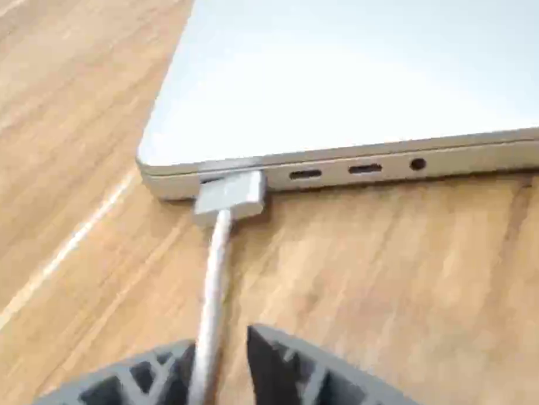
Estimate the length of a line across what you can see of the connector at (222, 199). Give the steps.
True span ~ 1.8 cm
Edges: (194, 206), (265, 189)
Span in the image = sqrt((265 - 194)**2 + (206 - 189)**2) = 73 px
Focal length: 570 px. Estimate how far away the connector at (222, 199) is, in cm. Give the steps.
Distance = focal length * true span / span in the image = 570 * 1.8 / 73 = 14.1 cm
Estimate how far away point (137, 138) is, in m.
0.195
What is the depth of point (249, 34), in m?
0.198
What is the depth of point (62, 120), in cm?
21.7
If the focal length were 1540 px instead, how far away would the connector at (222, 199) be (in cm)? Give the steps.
Distance = focal length * true span / span in the image = 1540 * 1.8 / 73 = 38.0 cm
